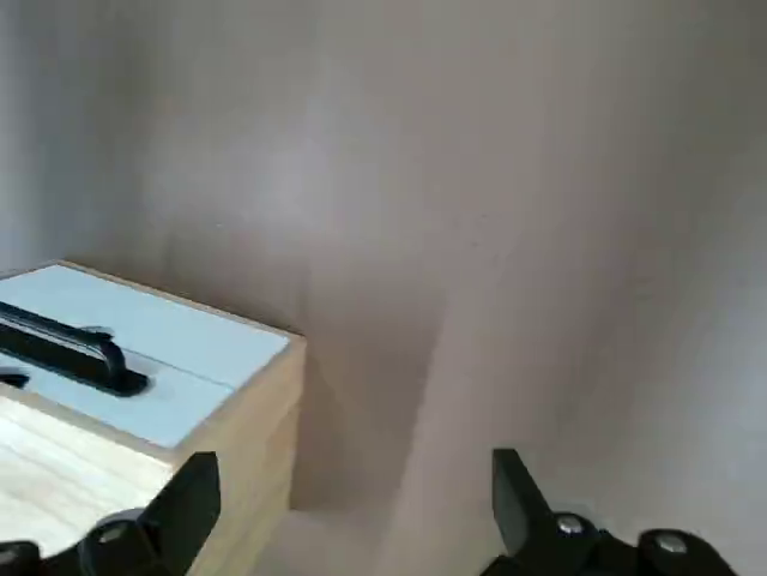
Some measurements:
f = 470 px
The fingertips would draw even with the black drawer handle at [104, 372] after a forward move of 218mm.
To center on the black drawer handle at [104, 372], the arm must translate left.
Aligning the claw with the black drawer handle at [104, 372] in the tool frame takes 222mm to the left and 39mm down.
